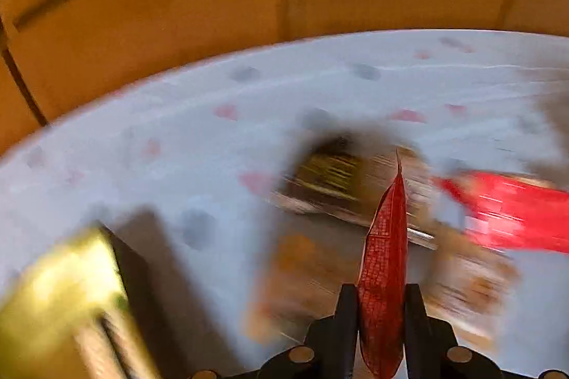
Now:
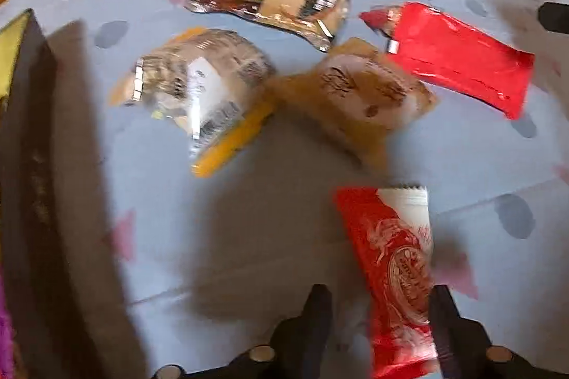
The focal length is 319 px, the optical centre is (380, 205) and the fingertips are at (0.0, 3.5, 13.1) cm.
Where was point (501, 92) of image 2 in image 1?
[566, 238]
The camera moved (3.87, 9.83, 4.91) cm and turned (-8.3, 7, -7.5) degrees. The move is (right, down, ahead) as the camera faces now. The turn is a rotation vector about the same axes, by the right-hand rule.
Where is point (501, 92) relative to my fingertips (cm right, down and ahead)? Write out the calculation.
Match in image 1: (566, 238)
Lens distortion: too large to triangulate
Depth by eye ~ 22.3 cm
Right of the camera ~ 9.4 cm
Down from the camera ~ -8.8 cm
From the fingertips = (right, down, depth) - fingertips = (9.4, -8.8, 22.3) - (0.0, 3.5, 13.1) = (9.4, -12.3, 9.2) cm
Between the fingers? no
